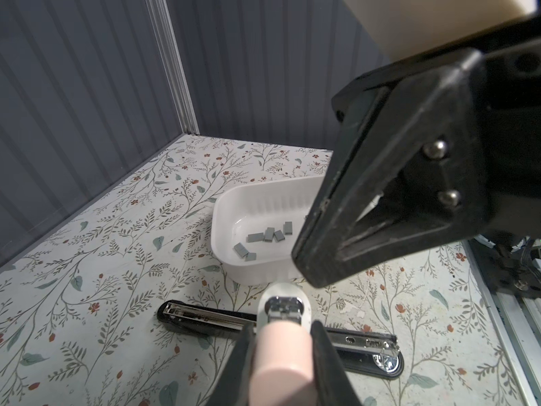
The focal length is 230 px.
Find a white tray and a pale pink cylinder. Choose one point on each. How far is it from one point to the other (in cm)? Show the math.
White tray: at (257, 206), depth ~ 42.7 cm
Pale pink cylinder: at (281, 383), depth ~ 6.8 cm
Gap across the image ~ 6.4 cm
Depth gap = 42.7 - 6.8 = 35.9 cm
Total distance = sqrt(gap across the image**2 + depth gap**2) = sqrt(6.4**2 + 35.9**2) = 36.5 cm
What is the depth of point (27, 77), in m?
0.390
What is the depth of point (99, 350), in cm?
27.5
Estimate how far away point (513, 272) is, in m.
0.324
